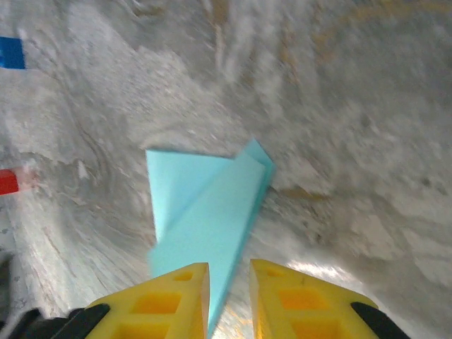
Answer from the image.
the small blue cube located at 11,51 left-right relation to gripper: left
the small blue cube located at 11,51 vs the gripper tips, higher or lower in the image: higher
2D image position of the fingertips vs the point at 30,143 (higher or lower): lower
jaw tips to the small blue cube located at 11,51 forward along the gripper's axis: 10 inches
